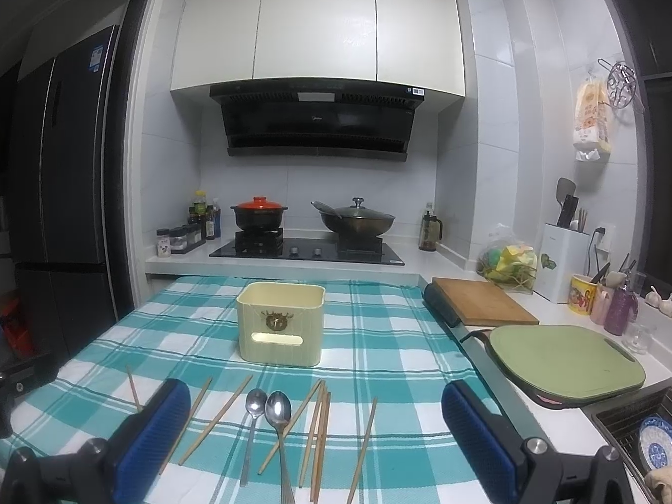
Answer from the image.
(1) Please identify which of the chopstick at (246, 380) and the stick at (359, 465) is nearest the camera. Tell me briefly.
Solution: The stick, it seems.
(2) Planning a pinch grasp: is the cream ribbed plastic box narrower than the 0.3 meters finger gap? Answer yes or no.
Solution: Yes.
